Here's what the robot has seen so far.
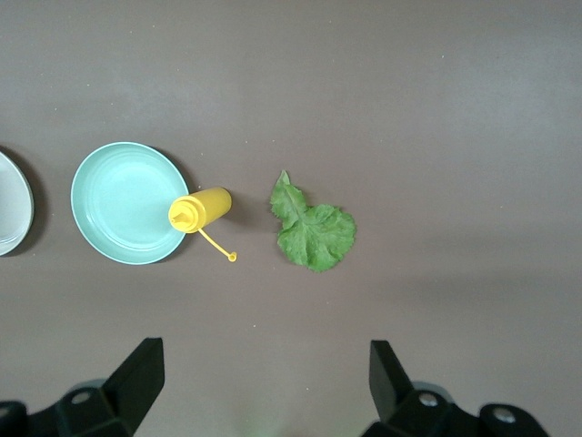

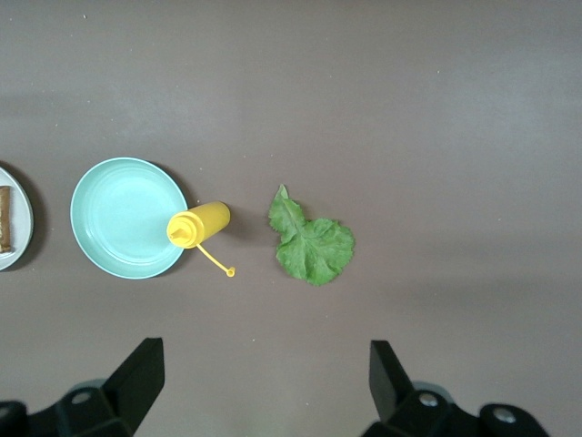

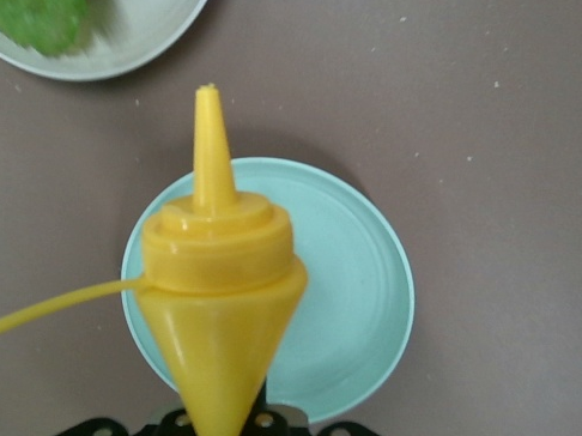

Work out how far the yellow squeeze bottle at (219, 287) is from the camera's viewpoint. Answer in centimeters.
Around 10.9 centimeters
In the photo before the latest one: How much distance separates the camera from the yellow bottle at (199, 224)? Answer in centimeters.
Around 43.9 centimeters
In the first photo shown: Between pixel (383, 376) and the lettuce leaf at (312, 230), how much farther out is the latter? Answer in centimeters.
Around 43.7 centimeters
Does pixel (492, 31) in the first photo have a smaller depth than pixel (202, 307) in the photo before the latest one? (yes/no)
Yes
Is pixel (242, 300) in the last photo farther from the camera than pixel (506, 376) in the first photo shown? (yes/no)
No
